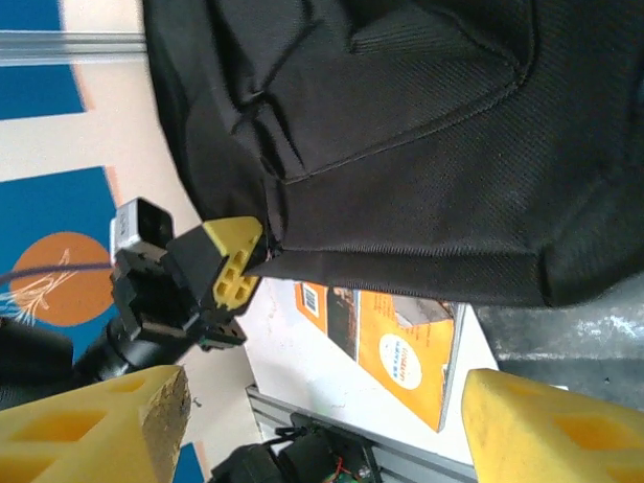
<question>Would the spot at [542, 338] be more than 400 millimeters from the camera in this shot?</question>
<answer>No</answer>
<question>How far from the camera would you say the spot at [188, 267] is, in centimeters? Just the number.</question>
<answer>27.9</answer>
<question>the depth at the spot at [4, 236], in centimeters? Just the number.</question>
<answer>67.0</answer>
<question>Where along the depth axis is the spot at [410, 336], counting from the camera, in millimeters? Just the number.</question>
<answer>333</answer>
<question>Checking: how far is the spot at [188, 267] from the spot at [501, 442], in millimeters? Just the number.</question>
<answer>239</answer>
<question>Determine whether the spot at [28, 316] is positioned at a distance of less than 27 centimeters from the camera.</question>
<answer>No</answer>
